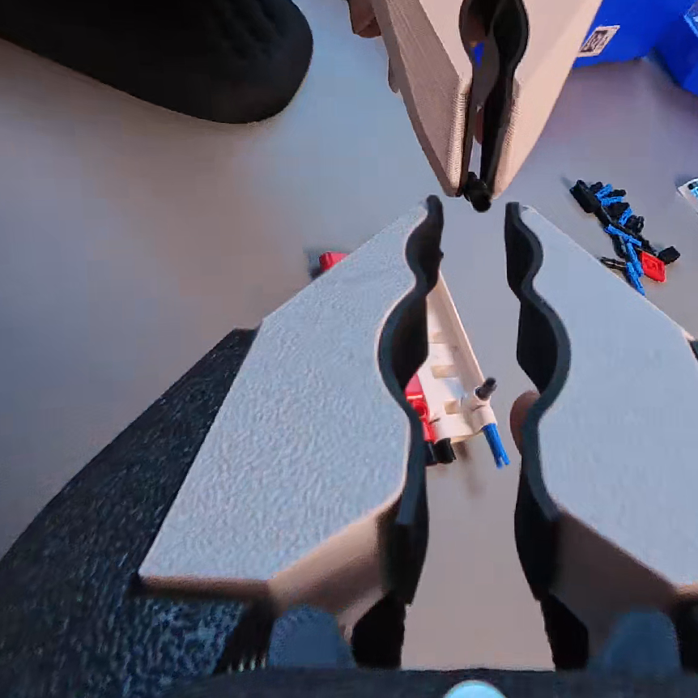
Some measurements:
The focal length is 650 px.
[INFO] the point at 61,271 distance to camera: 24.3 centimeters
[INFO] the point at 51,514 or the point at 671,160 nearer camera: the point at 51,514
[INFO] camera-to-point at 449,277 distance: 30.4 centimeters
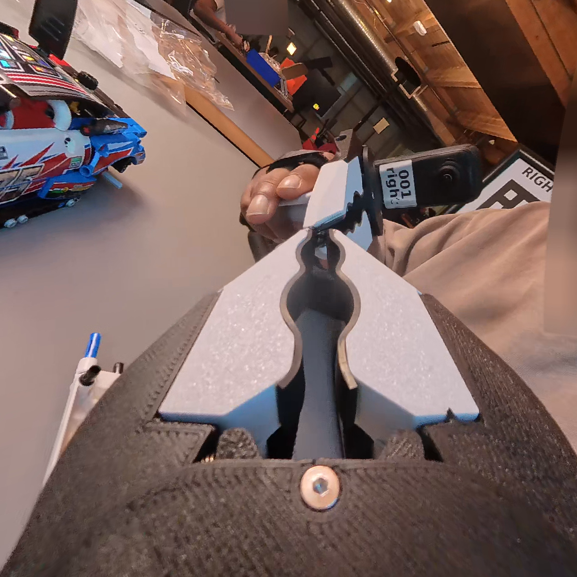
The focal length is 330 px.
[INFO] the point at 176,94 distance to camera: 53.4 centimeters
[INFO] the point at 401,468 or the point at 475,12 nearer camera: the point at 401,468
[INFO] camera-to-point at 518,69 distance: 324.1 centimeters
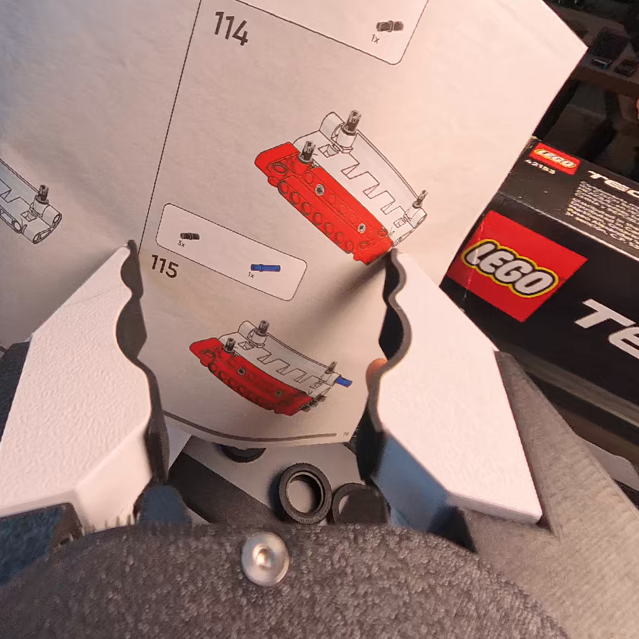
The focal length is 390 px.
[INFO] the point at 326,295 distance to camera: 10.6 centimeters
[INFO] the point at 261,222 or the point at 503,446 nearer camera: the point at 503,446
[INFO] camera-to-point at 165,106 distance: 11.3 centimeters
